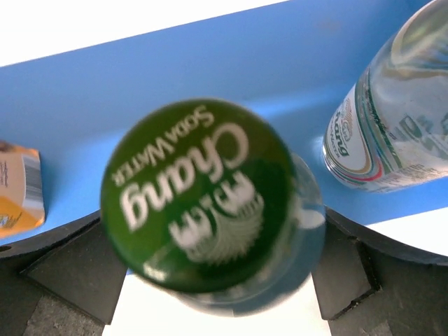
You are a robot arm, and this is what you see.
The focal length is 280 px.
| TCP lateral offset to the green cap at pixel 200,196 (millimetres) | left by 1 |
